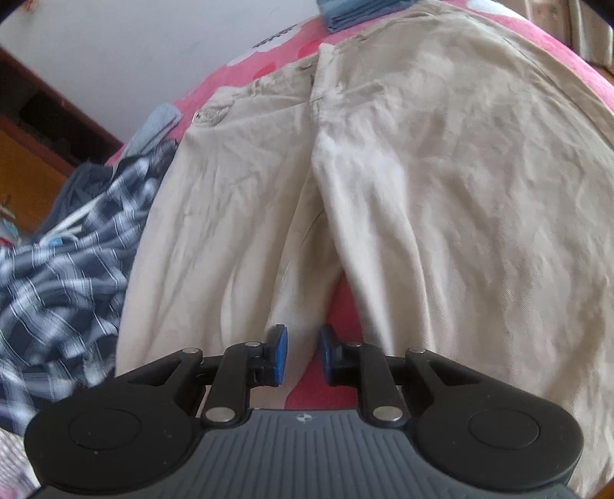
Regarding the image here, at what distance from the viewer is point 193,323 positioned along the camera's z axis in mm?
221

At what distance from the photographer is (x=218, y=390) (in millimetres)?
67

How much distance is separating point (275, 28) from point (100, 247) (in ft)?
4.28

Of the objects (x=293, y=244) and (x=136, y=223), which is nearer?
(x=293, y=244)

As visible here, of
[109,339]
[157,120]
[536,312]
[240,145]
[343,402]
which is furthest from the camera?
[157,120]

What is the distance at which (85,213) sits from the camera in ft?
1.04

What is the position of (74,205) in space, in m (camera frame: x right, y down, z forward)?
(-0.353, -0.084, 0.327)

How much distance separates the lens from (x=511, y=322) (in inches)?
4.14

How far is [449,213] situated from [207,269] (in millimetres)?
192

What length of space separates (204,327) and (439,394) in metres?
0.19

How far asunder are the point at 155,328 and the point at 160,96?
1626 millimetres

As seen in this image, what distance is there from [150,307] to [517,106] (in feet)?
1.20

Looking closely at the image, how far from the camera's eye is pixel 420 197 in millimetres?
148

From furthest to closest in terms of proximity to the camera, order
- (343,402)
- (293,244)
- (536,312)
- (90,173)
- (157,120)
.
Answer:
(157,120) > (90,173) > (293,244) > (343,402) > (536,312)

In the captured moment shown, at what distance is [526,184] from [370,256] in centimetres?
10.6

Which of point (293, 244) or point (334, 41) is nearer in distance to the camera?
point (293, 244)

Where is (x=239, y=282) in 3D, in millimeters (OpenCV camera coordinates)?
(-47, 16, 202)

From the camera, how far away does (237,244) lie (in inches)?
9.07

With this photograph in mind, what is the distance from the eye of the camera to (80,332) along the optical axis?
0.20 meters

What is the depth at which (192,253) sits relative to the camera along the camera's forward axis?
258 mm

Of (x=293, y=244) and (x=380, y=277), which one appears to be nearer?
(x=380, y=277)

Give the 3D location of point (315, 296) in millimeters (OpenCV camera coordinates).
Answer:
(7, 21, 163)

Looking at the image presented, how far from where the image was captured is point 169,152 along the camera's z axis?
387 millimetres
